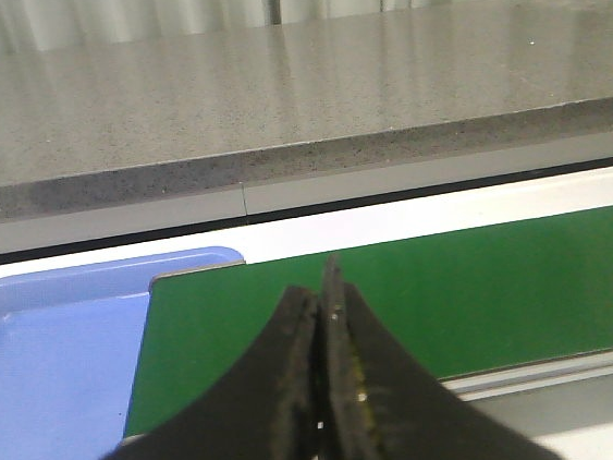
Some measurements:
the blue tray seen at (47, 350) depth value:
0.488 m.
nearest to cam (the point at (305, 13)|the point at (600, 129)):
The point at (600, 129).
the belt seen at (492, 286) observed depth:
0.394 m.
closest between the point at (438, 103) and the point at (566, 2):
The point at (438, 103).
spatial distance the point at (566, 2) to the point at (75, 362):
1.067 m.
distance from camera to the point at (277, 207):
0.632 m.
the point at (75, 362) z distance from camera:
0.471 m.
